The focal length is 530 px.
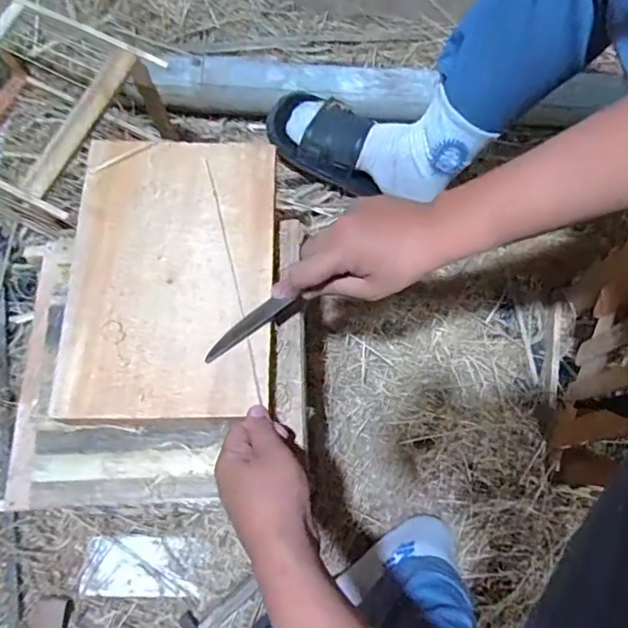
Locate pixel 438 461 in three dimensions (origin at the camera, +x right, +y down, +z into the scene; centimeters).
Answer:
(16.8, 19.8, 70.8)

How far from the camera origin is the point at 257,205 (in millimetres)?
536

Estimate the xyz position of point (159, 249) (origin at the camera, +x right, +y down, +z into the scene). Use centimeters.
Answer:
(-15.0, -6.3, 51.2)

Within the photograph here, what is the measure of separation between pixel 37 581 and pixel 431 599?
0.493 meters

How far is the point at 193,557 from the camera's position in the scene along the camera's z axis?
681 mm

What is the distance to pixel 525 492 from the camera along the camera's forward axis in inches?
27.19

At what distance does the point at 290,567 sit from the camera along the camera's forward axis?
32.6cm

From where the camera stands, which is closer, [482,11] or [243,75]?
[482,11]

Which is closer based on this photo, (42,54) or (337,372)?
(337,372)

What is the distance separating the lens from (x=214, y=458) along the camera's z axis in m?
0.487

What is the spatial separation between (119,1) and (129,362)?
2.311ft

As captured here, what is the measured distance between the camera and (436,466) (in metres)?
0.707

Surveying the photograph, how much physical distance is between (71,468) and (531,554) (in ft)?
1.817

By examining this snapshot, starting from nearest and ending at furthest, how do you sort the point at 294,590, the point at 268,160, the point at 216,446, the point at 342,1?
the point at 294,590 < the point at 216,446 < the point at 268,160 < the point at 342,1

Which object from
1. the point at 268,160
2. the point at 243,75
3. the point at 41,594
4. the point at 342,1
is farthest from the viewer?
the point at 342,1

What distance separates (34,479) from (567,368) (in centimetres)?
68.5

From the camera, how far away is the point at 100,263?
1.640 feet

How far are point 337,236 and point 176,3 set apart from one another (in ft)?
2.254

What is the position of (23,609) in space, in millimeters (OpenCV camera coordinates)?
(-363, 370, 660)

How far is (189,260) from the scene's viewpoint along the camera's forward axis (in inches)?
20.14

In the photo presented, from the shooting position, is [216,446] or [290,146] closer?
[216,446]

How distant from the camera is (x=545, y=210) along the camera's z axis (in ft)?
1.293

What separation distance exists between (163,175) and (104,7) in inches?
20.36
